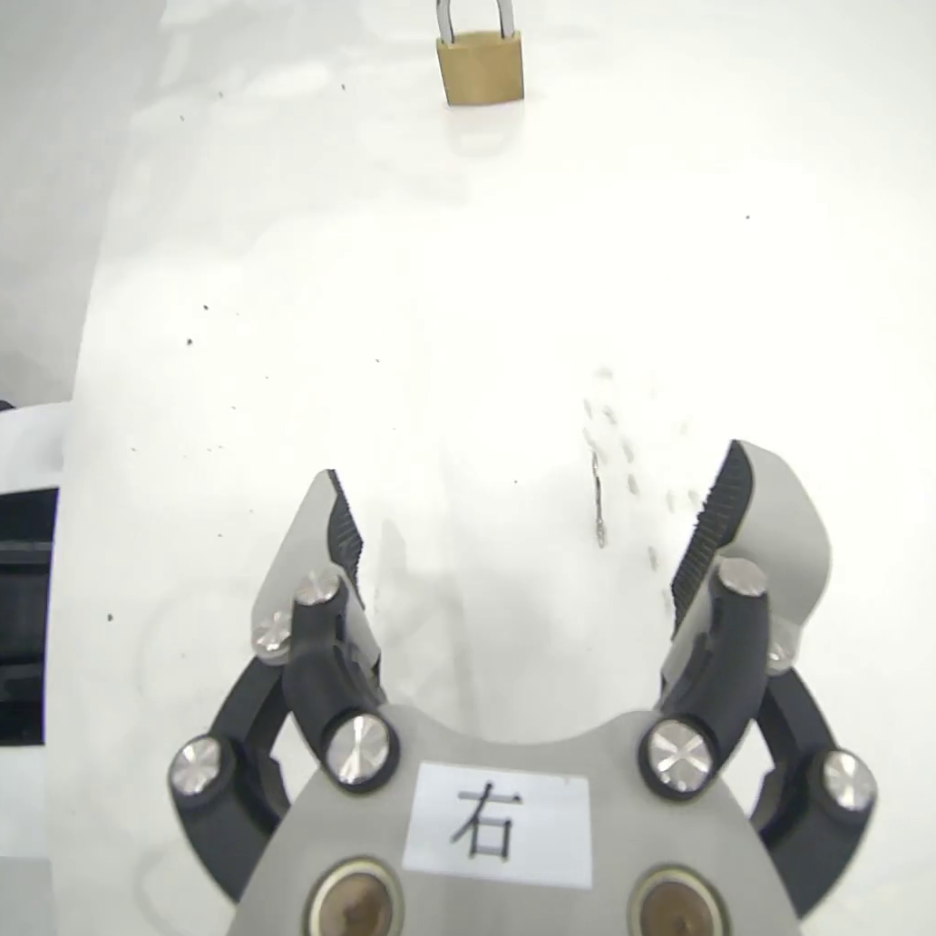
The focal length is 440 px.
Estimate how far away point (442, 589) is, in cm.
17.1
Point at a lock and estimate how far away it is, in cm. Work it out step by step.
Position in the image: (482, 69)
Endpoints: (437, 54), (521, 49)
Size in pixels = √((521 − 437)² + (54 − 49)²) = 84 px
Real size ≈ 4.4 cm
Depth = focal length × real size / size in pixels = 440 × 4.4 / 84 = 23.0 cm
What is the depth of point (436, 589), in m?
0.17
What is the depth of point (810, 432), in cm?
17.4
